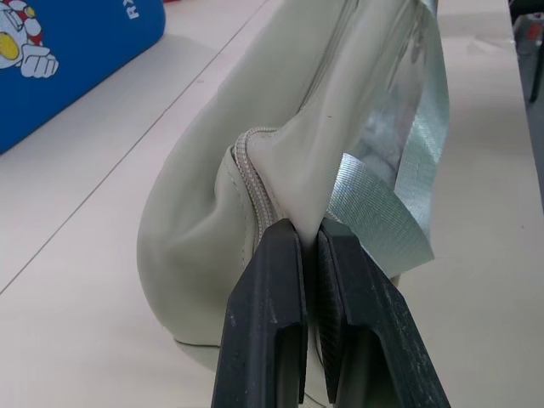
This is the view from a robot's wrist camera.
**Question:** What's the length of the vector from the spot at pixel (148, 39) to the spot at pixel (50, 65)?
A) 283 millimetres
B) 160 millimetres
**Answer:** B

**Question:** What's the length of the vector from the spot at pixel (76, 231) to the spot at pixel (501, 16)?
A) 583 millimetres
B) 270 millimetres
**Answer:** A

**Question:** What's the length of the vector from the spot at pixel (19, 59) to the spot at pixel (349, 196)?
A) 286 millimetres
B) 432 millimetres
C) 189 millimetres
**Answer:** B

**Question:** Which one is closer to the lens, the spot at pixel (148, 39) or the spot at pixel (50, 65), in this image?
A) the spot at pixel (50, 65)
B) the spot at pixel (148, 39)
**Answer:** A

**Question:** What distance separates the spot at pixel (2, 133) from the camera?
A) 376 millimetres
B) 552 millimetres
**Answer:** A

**Question:** Which one is farther, camera-wise: the spot at pixel (349, 196) or the spot at pixel (19, 59)?
A) the spot at pixel (19, 59)
B) the spot at pixel (349, 196)
**Answer:** A

